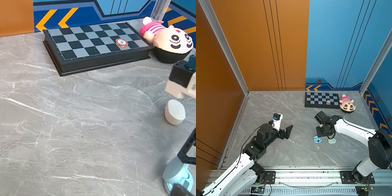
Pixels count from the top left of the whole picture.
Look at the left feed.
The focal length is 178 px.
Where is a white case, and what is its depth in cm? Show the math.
Location: (175, 112)
Opposite edges: (164, 112), (185, 112)
Size in the image = 185 - 164 = 21 px
Actual size ≈ 4.8 cm
Distance from the camera = focal length · actual size / size in the image = 178 · 4.8 / 21 = 40.7 cm
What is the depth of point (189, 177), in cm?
31.6
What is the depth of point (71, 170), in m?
0.313
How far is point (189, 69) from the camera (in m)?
0.259
